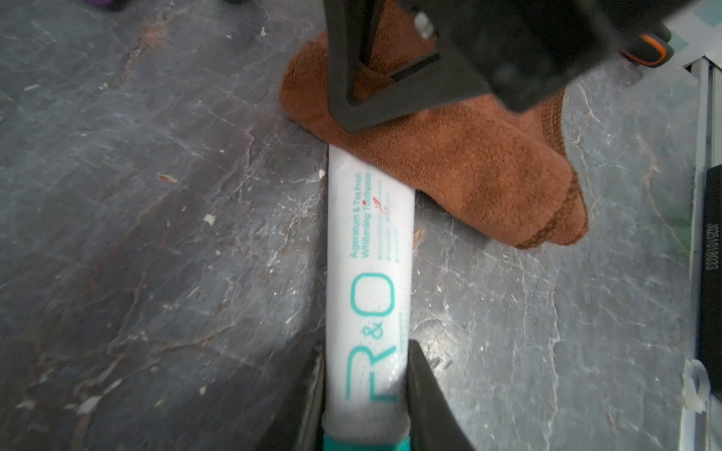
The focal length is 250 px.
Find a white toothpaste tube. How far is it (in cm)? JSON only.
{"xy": [367, 421], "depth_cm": 7.6}
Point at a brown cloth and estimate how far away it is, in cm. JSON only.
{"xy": [485, 157], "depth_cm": 10.7}
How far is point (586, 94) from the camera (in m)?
0.214
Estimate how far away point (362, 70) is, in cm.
10.0
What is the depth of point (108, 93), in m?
0.112
